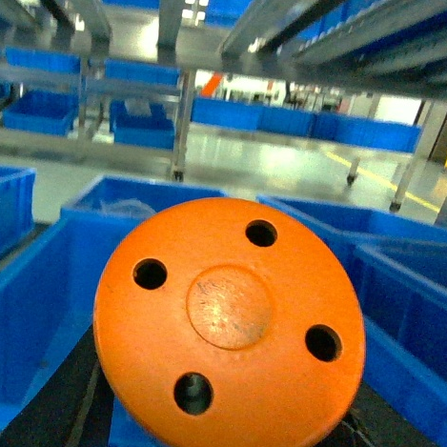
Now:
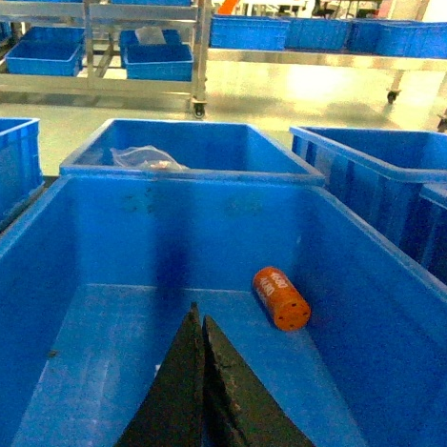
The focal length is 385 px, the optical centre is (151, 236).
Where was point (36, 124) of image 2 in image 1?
[34, 174]
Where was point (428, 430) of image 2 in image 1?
hidden
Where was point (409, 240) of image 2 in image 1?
hidden
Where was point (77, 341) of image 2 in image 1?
[64, 356]
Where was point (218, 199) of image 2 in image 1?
hidden
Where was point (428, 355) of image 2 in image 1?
hidden
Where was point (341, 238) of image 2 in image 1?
hidden
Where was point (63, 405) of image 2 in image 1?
hidden
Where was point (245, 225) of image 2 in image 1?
hidden
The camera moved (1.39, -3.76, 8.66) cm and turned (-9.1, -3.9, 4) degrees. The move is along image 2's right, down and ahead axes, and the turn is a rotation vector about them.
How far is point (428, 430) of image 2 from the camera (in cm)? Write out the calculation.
In image 1: hidden, so can't triangulate
Depth ≈ 25.0 cm
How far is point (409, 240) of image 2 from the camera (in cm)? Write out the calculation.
In image 1: hidden, so can't triangulate
Depth ≈ 49.6 cm
